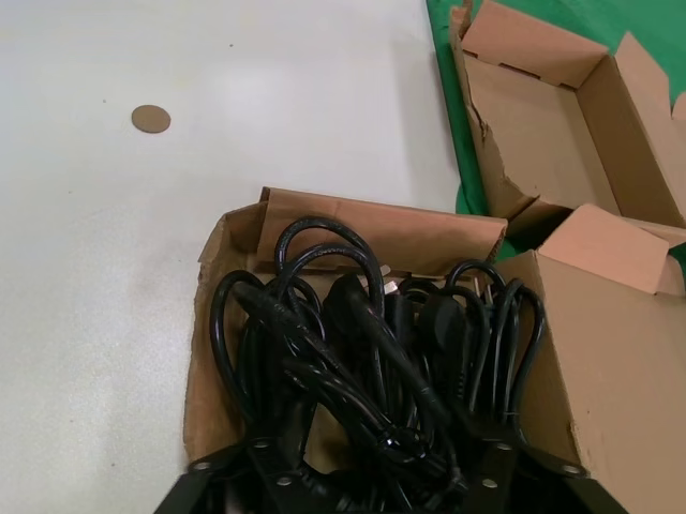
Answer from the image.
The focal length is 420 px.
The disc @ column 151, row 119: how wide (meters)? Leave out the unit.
0.03
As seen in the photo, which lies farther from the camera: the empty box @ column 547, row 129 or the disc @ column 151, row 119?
empty box
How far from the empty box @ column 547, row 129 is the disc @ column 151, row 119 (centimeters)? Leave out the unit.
39
